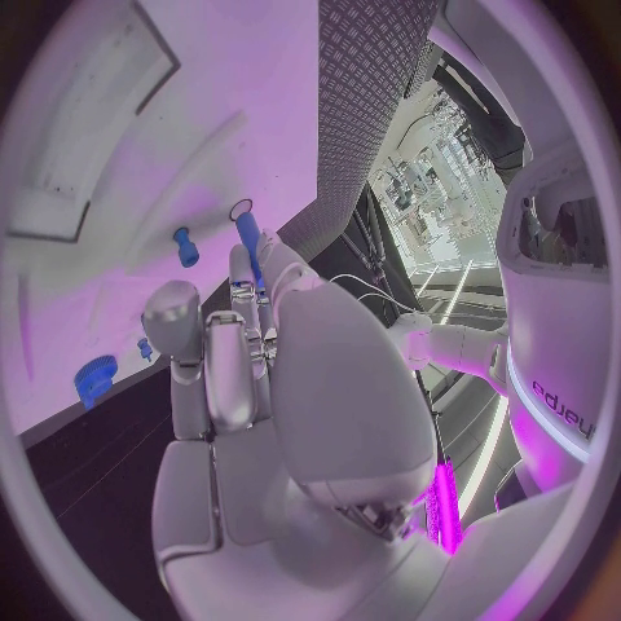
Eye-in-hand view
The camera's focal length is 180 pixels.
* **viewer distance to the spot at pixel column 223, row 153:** 8.0 cm
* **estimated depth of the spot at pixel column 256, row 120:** 7.7 cm
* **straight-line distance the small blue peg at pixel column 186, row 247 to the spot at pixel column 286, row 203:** 12.6 cm
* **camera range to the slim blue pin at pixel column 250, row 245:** 12.6 cm
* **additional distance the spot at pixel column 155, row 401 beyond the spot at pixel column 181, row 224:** 51.1 cm
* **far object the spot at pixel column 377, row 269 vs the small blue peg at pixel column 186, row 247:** The spot at pixel column 377, row 269
